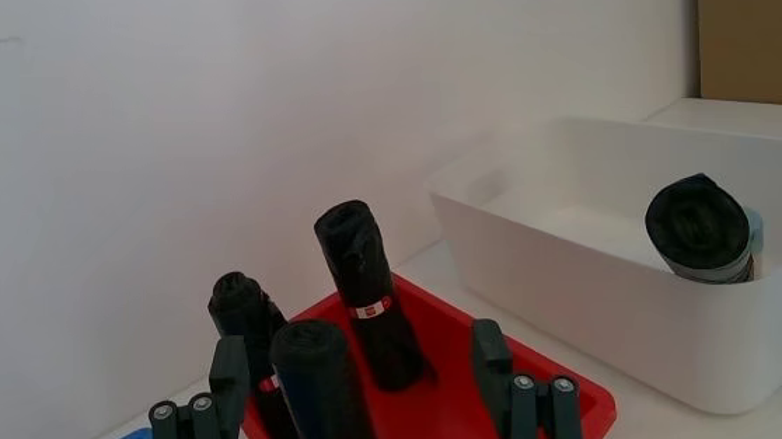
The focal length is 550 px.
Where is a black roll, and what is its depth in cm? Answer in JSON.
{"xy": [348, 232], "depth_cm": 39.1}
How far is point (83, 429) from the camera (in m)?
0.48
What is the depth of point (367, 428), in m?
0.29
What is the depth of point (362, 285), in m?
0.40
